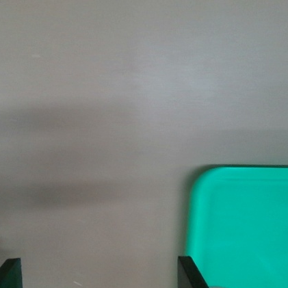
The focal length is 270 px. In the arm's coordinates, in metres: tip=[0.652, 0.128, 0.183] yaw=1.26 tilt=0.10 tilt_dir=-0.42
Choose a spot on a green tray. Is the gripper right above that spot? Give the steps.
Green tray: pixel (266, 226)
Going straight down, the gripper lands at: (109, 180)
Error right in the image ≈ 0.215 m
Error up in the image ≈ -0.070 m
Image right, in the arm's axes = (cos(yaw), sin(yaw)) = (cos(1.26), sin(1.26)) = (0.306, 0.952)
Image up, in the arm's axes = (-sin(yaw), cos(yaw)) = (-0.952, 0.306)
Move = error right × image right + error up × image up = 0.215 × (0.306, 0.952) + (-0.070) × (-0.952, 0.306) = (0.132, 0.183) m
Goal = tip + move = (0.652, 0.128) + (0.132, 0.183) = (0.784, 0.311) m
Length of the move = √(0.132² + 0.183²) = 0.226 m
Lined up (within 0.02 m)? 0.226 ≥ 0.02, so no
